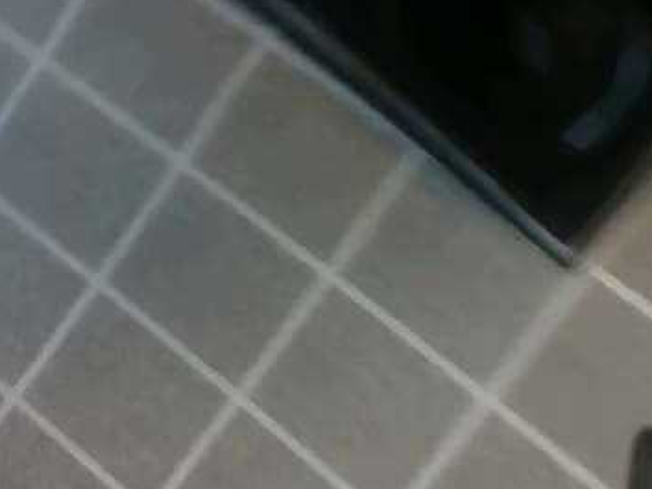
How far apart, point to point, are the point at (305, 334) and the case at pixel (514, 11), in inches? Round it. 4
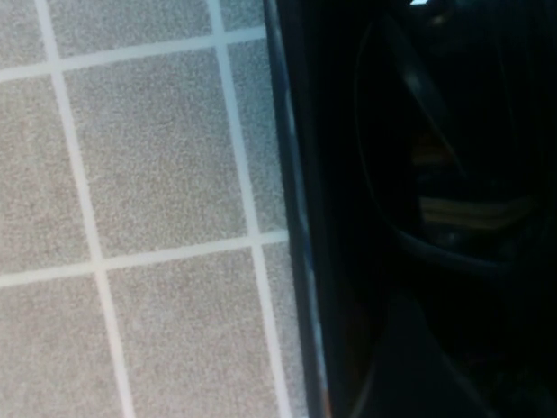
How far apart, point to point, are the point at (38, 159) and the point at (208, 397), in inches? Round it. 3
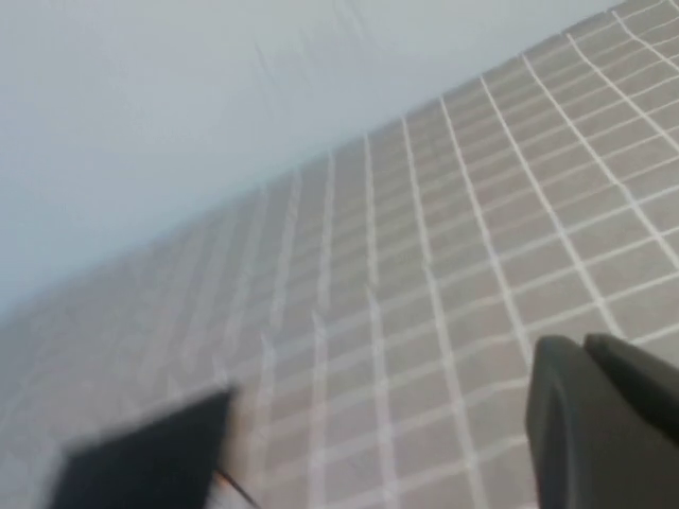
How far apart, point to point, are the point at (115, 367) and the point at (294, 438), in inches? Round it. 12
